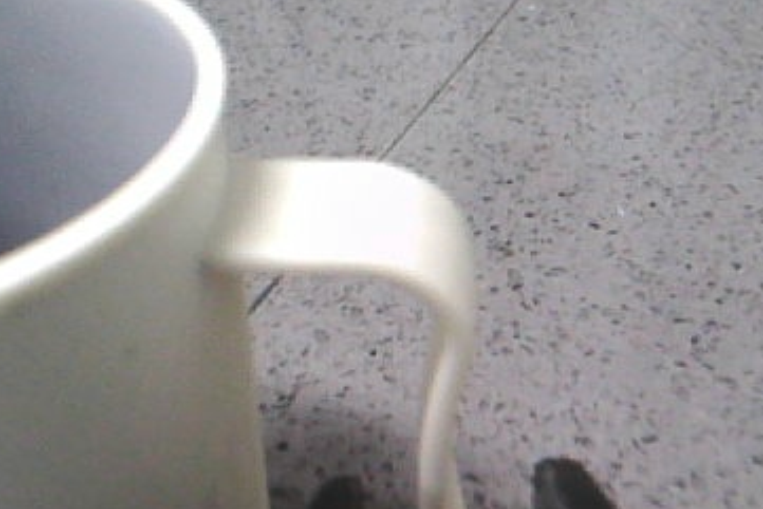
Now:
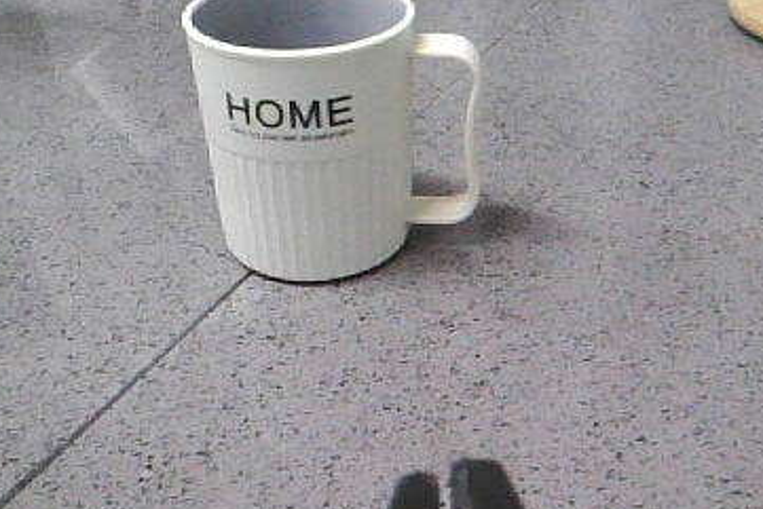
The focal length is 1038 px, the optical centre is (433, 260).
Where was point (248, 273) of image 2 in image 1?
out of view
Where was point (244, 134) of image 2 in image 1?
out of view
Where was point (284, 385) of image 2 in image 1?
out of view
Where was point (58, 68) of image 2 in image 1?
out of view
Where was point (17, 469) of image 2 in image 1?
out of view
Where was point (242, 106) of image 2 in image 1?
out of view
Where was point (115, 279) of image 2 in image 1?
out of view
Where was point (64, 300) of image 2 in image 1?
out of view
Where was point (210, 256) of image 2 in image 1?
out of view
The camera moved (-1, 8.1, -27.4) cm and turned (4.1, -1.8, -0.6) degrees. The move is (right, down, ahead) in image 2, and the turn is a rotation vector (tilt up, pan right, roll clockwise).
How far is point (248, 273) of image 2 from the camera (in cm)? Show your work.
Match in image 1: out of view, so can't triangulate
Estimated depth: about 40.7 cm
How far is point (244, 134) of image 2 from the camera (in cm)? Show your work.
Match in image 1: out of view, so can't triangulate
Estimated depth: about 36.4 cm
